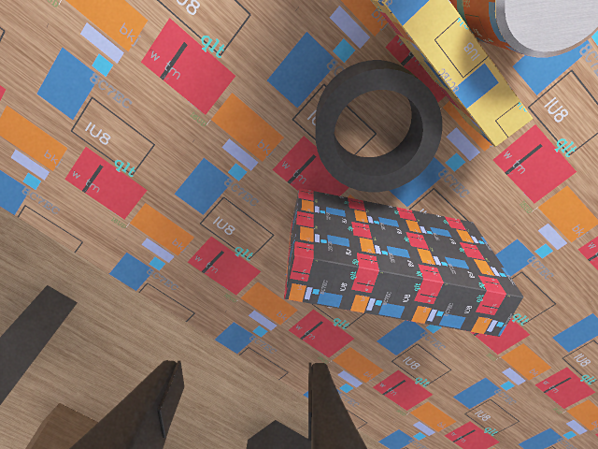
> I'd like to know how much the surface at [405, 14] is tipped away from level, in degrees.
0
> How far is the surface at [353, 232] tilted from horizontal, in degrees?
90
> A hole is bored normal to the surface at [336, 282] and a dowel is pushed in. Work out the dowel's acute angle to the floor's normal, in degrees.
0
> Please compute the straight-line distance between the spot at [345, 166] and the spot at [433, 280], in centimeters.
12.4
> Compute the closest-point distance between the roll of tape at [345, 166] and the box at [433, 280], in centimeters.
3.0
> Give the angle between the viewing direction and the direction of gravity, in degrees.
30
